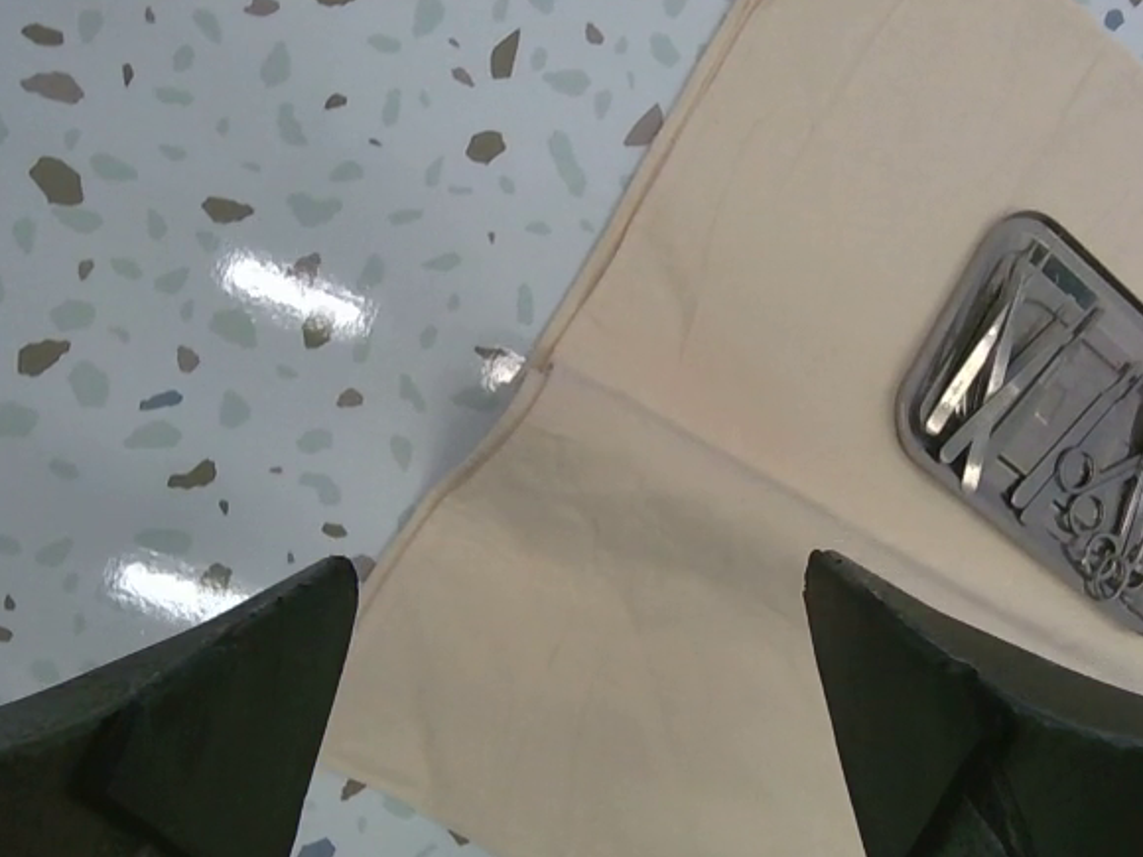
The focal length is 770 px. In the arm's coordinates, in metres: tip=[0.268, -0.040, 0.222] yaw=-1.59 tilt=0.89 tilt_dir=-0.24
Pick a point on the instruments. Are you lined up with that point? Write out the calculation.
Instruments: pixel (1084, 454)
Where the gripper would land, going straight down: (475, 498)
Error right in the image: about 0.350 m
Error up in the image: about 0.022 m
Image right, in the arm's axes = (cos(yaw), sin(yaw)) = (cos(-1.59), sin(-1.59)) = (-0.019, -1.000)
Image up, in the arm's axes = (-sin(yaw), cos(yaw)) = (1.000, -0.019)
Move = error right * image right + error up * image up = 0.350 * (-0.019, -1.000) + 0.022 * (1.000, -0.019) = (0.015, -0.350) m
Target = tip + move = (0.268, -0.040) + (0.015, -0.350) = (0.283, -0.390) m
Length of the move = sqrt(0.015^2 + (-0.350)^2) = 0.350 m
Lined up (within 0.02 m)? 0.350 >= 0.02, so no
